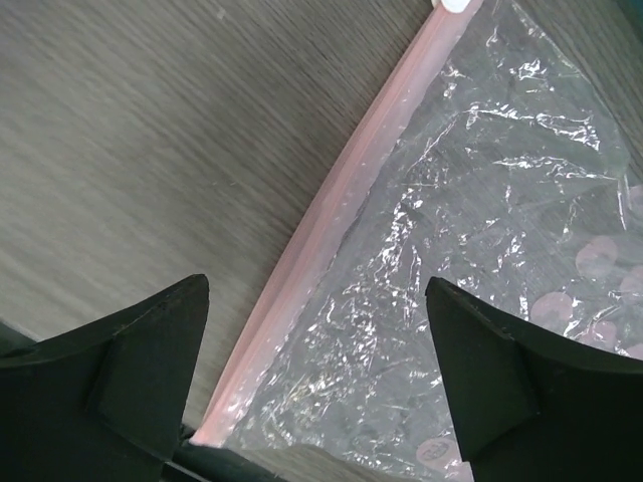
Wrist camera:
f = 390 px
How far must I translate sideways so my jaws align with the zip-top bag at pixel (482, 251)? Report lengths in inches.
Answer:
Right: 3.5 in
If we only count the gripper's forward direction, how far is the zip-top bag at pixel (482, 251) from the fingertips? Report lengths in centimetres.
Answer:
Approx. 4.8 cm
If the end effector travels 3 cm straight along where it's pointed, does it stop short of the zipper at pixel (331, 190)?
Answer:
Yes
